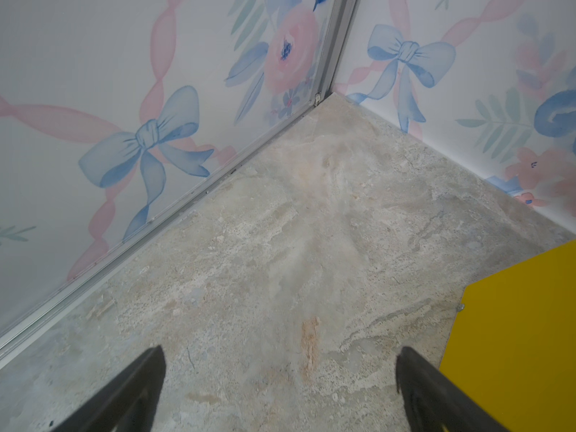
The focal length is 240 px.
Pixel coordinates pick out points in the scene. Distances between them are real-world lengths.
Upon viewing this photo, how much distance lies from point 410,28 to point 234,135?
1.076ft

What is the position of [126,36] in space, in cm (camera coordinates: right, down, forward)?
(-12.8, -13.3, 19.0)

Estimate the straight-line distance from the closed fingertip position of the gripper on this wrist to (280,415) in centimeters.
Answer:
16.3

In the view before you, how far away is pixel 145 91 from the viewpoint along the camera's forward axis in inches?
8.96

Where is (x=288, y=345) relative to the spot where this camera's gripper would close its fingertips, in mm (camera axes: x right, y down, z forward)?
(4, 69, 148)

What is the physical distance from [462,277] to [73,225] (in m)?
0.458

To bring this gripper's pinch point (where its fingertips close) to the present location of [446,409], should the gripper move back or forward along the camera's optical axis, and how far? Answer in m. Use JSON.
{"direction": "back", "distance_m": 0.026}

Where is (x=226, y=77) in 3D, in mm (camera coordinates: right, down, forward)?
(-79, -164, 307)

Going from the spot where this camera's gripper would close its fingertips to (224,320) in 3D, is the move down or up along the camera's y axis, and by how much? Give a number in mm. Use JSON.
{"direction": "down", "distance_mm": 47}

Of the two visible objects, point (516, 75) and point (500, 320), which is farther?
point (516, 75)

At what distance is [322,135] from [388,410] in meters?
0.359

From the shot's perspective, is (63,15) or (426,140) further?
(426,140)

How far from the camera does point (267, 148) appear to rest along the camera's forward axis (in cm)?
38.1

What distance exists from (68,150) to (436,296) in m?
0.406

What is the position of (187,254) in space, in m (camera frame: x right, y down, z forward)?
(-0.116, 0.042, 0.271)

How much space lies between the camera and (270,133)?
47.1cm

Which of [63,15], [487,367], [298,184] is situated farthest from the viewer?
[298,184]

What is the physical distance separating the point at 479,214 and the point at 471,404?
0.410 metres

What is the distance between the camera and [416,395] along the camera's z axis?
3.15 inches

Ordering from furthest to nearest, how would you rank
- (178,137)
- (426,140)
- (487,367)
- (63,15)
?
(426,140), (178,137), (487,367), (63,15)

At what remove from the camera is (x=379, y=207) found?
359mm

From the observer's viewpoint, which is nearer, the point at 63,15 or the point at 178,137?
the point at 63,15

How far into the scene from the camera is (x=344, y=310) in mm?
270

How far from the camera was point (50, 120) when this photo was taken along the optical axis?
0.578 feet

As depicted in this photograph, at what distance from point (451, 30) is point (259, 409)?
0.528 m

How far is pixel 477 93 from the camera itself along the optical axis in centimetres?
40.1

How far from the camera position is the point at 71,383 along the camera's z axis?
19.5 centimetres
